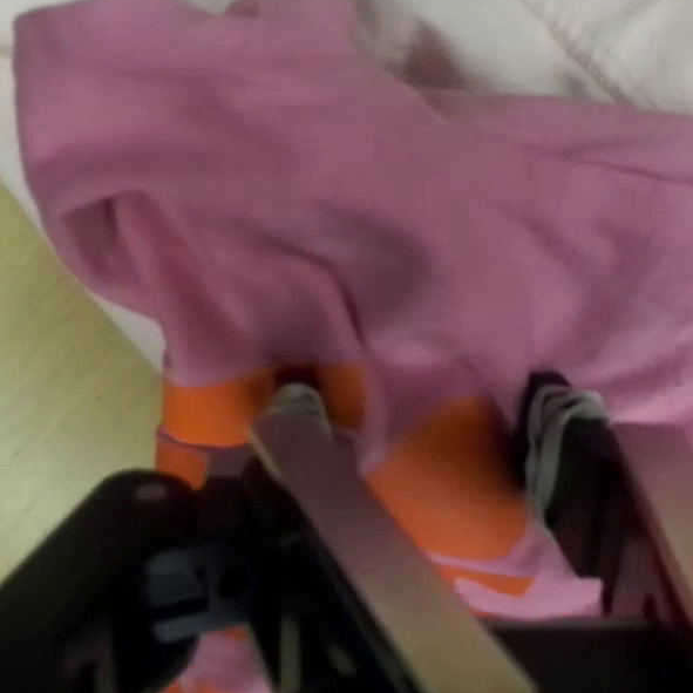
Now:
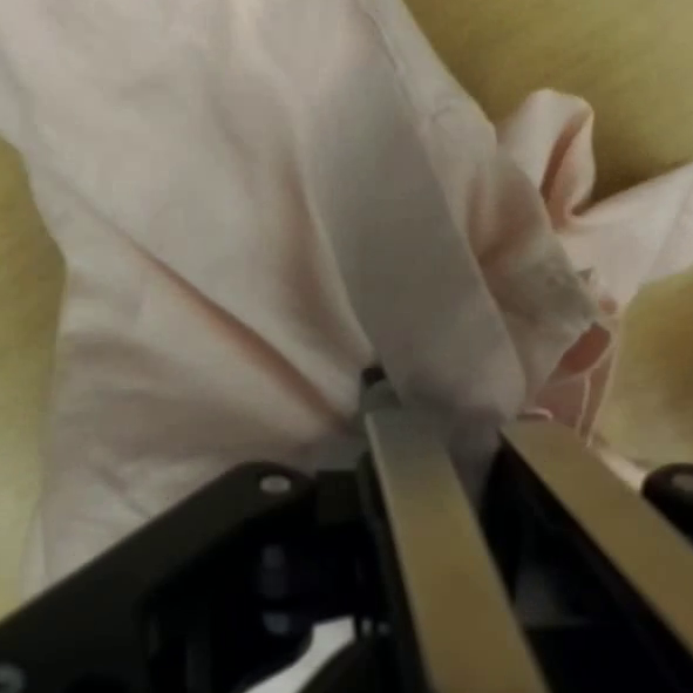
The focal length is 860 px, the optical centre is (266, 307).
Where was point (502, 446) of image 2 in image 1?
on the gripper
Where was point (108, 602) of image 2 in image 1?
on the gripper
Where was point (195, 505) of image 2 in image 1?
on the gripper
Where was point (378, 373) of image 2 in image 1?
moved
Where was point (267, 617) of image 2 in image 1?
on the gripper
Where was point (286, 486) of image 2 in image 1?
on the gripper
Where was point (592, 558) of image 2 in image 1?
on the gripper
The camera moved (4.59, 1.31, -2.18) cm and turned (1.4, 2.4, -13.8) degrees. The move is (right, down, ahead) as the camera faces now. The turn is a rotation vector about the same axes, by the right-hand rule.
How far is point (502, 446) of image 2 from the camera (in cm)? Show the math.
In image 1: it moves with the camera, so can't triangulate
Depth ~ 13.8 cm
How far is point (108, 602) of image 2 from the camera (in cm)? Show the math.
In image 1: it moves with the camera, so can't triangulate
Depth ~ 9.3 cm
